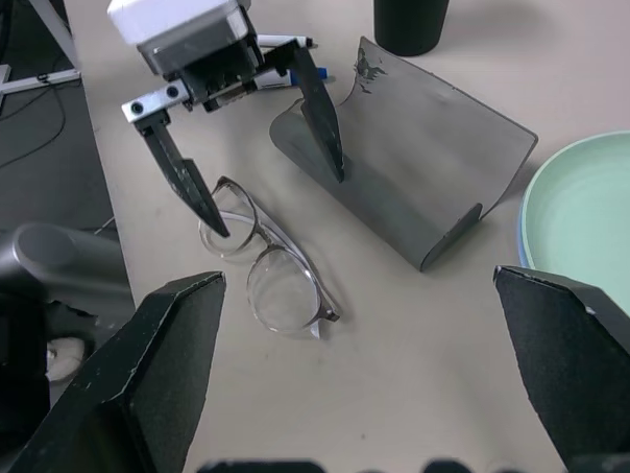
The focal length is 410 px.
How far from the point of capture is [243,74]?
20.7 centimetres

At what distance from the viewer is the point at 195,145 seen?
0.330 meters

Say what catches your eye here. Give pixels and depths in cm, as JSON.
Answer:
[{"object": "grey case", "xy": [402, 178], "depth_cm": 28.6}]

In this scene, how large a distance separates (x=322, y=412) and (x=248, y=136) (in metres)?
0.213

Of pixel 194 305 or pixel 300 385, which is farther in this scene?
pixel 300 385

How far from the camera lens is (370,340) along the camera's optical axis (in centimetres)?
24.1

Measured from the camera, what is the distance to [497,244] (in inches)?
10.44

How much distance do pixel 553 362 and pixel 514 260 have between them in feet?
0.652

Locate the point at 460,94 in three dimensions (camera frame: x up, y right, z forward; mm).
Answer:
(94, 96, 272)

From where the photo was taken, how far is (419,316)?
24.6 cm

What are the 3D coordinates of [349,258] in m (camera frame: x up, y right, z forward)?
(-0.014, 0.023, 0.269)

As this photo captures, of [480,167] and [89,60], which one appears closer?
[480,167]

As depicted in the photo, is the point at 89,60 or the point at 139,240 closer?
the point at 139,240

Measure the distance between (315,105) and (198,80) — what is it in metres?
0.072

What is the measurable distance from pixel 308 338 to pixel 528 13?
35.8 centimetres

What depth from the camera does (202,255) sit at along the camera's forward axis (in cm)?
28.2

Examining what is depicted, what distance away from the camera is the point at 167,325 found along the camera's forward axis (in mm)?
71

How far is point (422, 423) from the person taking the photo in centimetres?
21.7
